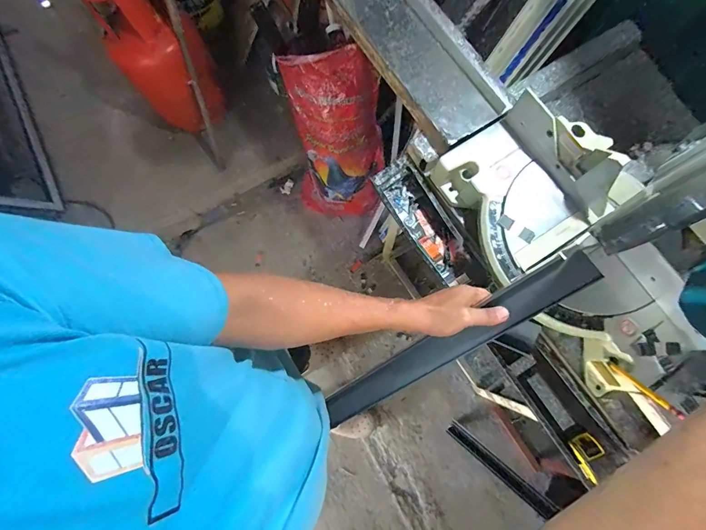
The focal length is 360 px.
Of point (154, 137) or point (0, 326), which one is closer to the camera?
point (0, 326)

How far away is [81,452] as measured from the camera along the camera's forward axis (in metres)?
0.170

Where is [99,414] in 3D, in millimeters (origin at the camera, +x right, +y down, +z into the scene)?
(-129, 77, 182)

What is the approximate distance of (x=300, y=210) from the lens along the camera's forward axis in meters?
1.519

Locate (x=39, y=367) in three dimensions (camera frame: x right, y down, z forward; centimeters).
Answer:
(-14.5, 4.8, 16.4)

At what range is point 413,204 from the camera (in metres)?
0.692

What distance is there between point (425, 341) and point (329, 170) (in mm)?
802

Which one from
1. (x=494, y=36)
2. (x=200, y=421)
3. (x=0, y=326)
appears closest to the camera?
(x=0, y=326)

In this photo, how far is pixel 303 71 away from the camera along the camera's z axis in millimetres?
940

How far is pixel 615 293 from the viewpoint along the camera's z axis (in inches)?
21.27

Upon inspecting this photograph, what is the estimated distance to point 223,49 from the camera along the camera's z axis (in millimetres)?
1469

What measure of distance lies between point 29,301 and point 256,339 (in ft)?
0.744

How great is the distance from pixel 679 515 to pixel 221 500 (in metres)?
0.263

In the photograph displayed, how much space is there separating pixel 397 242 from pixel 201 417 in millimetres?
1158

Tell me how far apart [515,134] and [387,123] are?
78.4 cm

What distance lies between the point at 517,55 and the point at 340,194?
26.40 inches

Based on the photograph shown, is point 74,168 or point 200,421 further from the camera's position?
point 74,168

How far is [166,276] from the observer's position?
0.948 feet

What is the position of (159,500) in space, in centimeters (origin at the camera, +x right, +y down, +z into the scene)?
(-11.1, 13.5, 20.5)

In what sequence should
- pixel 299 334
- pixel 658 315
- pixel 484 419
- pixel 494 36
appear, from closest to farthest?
pixel 299 334
pixel 658 315
pixel 494 36
pixel 484 419

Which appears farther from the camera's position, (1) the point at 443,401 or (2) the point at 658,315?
(1) the point at 443,401

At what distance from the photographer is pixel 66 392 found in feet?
0.561

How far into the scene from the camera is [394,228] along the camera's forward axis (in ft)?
4.599
